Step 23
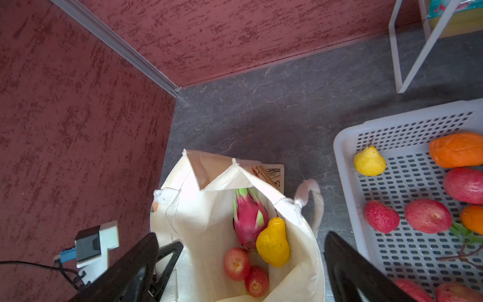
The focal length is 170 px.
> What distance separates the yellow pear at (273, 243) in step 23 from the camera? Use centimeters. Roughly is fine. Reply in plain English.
Estimated at 34 centimeters.
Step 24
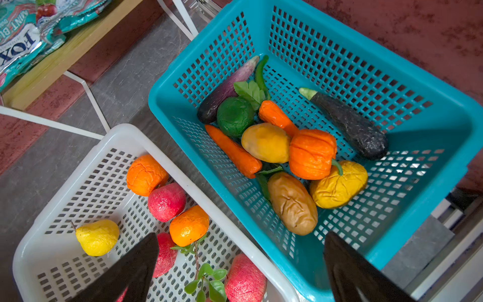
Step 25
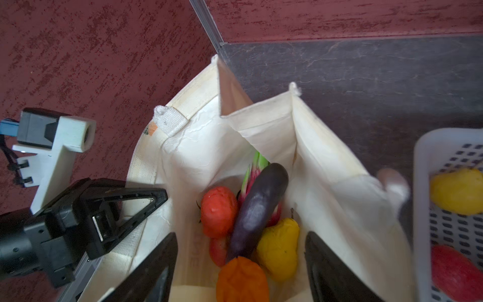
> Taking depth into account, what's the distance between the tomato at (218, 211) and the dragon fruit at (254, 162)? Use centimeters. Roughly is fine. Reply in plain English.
The distance is about 11 centimeters.
